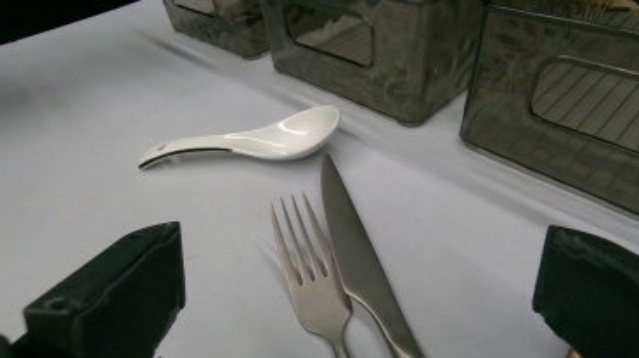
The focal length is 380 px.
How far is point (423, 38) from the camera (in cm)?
20.2
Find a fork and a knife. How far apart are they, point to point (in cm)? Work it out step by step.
Fork: pixel (321, 303), depth: about 15.9 cm
Knife: pixel (364, 281), depth: about 16.3 cm
Gap in the image plane: about 2.1 cm
Depth gap = 16.3 - 15.9 = 0.4 cm
Total distance = sqrt(gap in the image plane^2 + depth gap^2) = sqrt(2.1^2 + 0.4^2) = 2.1 cm
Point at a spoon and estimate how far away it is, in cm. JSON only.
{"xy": [286, 140], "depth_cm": 22.6}
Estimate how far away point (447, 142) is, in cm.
22.5
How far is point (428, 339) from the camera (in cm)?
14.5
